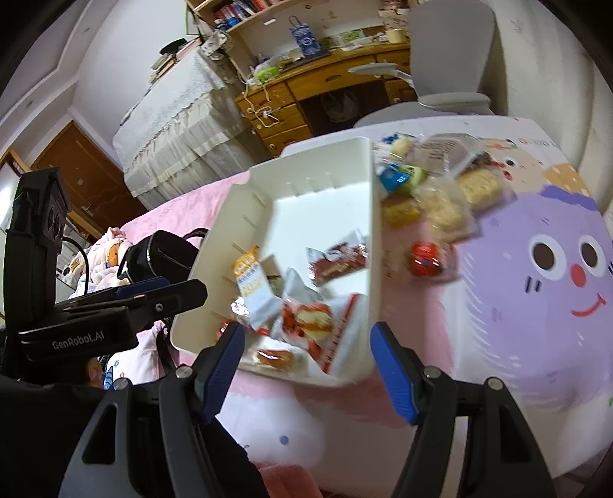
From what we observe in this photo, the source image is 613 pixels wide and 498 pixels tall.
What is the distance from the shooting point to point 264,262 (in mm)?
373

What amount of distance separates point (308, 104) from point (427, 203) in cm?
132.0

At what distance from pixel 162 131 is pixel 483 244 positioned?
1.946 m

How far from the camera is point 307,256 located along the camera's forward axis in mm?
341

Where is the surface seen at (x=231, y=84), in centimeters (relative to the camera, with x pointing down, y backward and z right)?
(-116.0, -113.1, -48.9)

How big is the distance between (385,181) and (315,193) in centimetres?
13.9

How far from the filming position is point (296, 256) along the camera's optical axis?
349 mm

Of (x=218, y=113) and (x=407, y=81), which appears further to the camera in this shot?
(x=218, y=113)

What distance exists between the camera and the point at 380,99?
1229 millimetres

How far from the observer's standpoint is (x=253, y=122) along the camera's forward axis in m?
1.215

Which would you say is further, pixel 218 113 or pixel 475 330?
pixel 218 113

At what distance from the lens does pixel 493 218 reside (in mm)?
238

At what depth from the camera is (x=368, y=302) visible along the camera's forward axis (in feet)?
0.579

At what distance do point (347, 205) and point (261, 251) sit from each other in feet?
0.526

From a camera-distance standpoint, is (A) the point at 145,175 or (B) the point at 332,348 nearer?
(B) the point at 332,348

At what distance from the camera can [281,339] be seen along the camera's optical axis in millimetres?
280

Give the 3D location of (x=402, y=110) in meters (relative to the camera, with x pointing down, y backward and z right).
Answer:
(-0.649, -0.776, 0.401)
